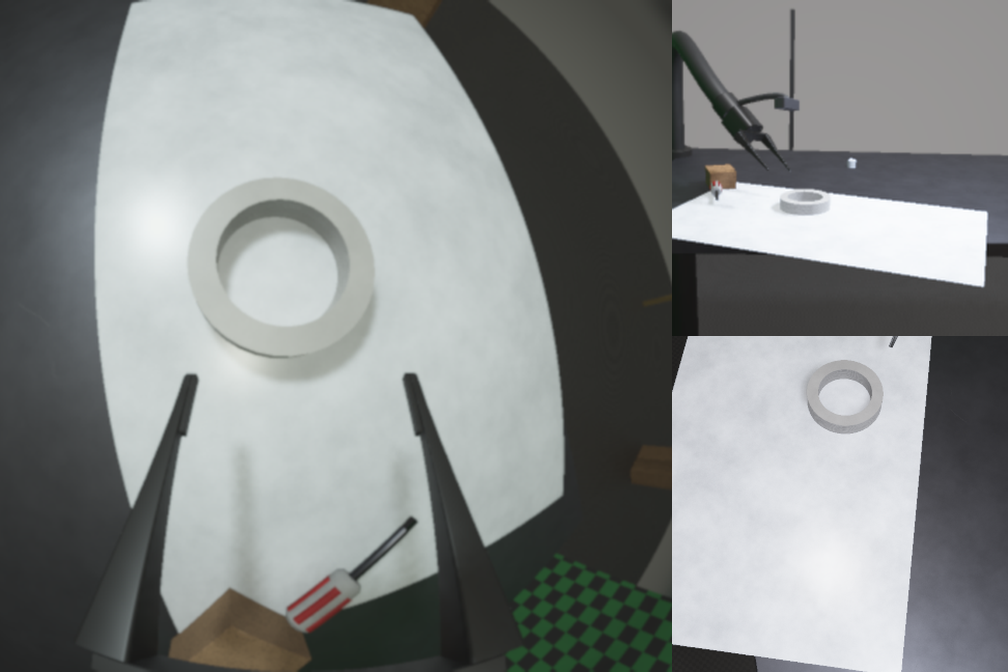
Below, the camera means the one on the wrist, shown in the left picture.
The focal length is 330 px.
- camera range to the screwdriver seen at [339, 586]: 17 centimeters
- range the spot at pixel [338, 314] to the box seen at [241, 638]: 20 centimeters
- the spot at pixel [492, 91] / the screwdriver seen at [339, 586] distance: 271 centimeters
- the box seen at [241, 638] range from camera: 13 centimeters
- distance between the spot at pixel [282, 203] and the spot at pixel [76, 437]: 19 centimeters
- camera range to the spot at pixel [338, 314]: 18 centimeters
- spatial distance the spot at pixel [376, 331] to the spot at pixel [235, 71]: 24 centimeters
